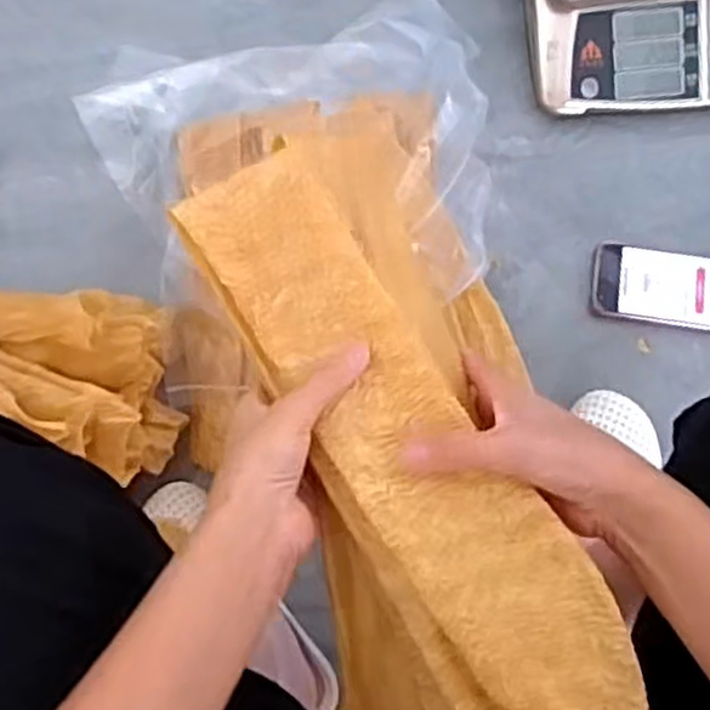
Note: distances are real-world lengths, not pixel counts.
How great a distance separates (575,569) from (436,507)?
0.073m

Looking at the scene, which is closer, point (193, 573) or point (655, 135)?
point (193, 573)

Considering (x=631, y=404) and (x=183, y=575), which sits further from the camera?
(x=631, y=404)

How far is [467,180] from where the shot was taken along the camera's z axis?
0.818m

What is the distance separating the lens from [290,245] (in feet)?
1.631

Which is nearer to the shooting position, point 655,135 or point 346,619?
point 346,619

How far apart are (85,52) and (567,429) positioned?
73.7 centimetres

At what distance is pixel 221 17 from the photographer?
3.111ft

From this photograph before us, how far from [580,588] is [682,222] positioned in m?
0.551

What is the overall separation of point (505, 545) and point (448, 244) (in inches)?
15.34

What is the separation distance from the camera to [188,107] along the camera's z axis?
0.855 m

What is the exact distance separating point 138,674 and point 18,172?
68.0 centimetres

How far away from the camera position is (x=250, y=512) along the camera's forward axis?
16.76 inches

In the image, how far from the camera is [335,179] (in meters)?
0.508

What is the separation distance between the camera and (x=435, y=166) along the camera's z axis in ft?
2.698

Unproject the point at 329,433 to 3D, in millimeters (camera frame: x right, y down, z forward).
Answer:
(-13, 41, 456)

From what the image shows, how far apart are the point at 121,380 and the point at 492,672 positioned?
1.432 ft

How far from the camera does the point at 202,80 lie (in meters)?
0.856

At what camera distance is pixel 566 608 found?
16.64 inches

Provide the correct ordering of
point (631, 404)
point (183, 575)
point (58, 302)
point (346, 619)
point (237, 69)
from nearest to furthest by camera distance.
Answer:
point (183, 575)
point (346, 619)
point (58, 302)
point (631, 404)
point (237, 69)

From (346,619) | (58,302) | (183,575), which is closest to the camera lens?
(183,575)

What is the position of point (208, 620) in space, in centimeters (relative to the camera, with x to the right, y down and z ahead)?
(-6.6, 11.9, 39.9)

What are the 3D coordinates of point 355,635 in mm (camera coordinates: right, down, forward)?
(0, 153, 487)
